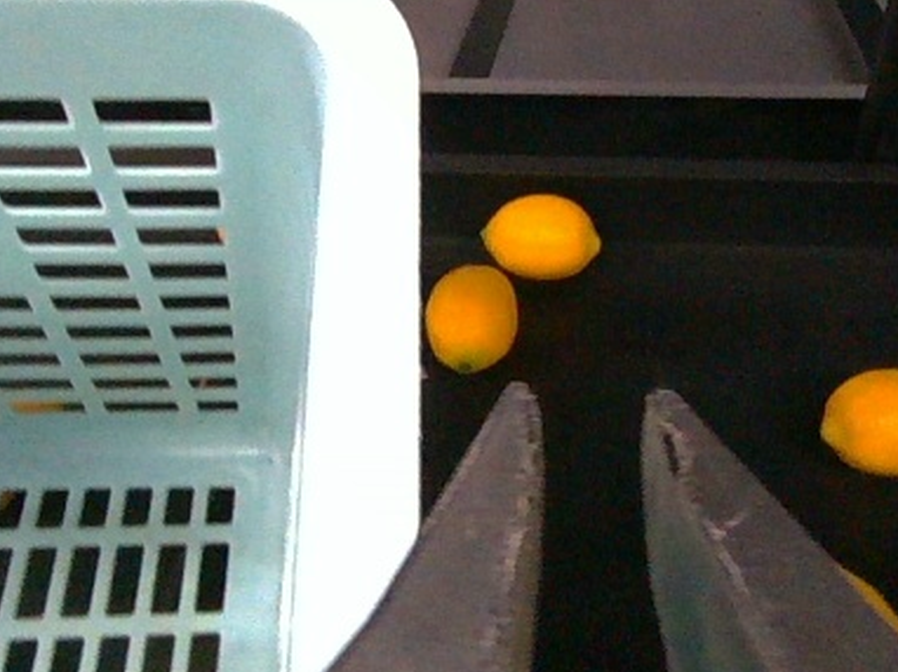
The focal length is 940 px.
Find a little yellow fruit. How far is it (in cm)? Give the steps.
Location: (473, 304)
Opposite edges: (471, 266), (471, 372)
Size in the image = 372 − 266 = 106 px
Actual size ≈ 7.9 cm
Depth = focal length × actual size ÷ size in the image = 940 × 7.9 ÷ 106 = 70.1 cm
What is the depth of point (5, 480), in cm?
32.8
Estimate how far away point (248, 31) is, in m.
0.197
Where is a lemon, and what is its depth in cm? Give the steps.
Location: (892, 421)
Opposite edges: (890, 370), (890, 475)
Size in the image = 475 − 370 = 105 px
Actual size ≈ 6.7 cm
Depth = focal length × actual size ÷ size in the image = 940 × 6.7 ÷ 105 = 60.0 cm
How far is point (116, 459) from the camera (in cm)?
33.6
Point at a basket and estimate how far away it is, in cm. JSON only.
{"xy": [88, 186], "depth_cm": 23.1}
